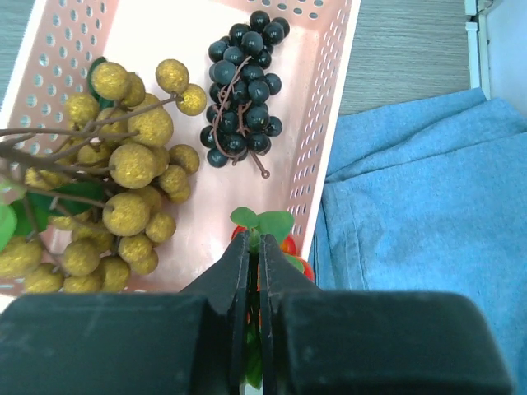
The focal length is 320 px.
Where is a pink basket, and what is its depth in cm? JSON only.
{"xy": [70, 32], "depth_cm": 23.6}
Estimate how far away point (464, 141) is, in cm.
29.9
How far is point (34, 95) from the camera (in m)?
0.214
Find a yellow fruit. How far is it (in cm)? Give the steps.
Pixel: (173, 77)
Endpoints: (172, 59), (172, 92)
Apparent size = 92 - 59 = 33 px
Real size: about 2.0 cm
Distance from the camera = focal length * real size / apparent size = 320 * 2.0 / 33 = 19.4 cm
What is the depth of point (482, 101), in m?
0.320
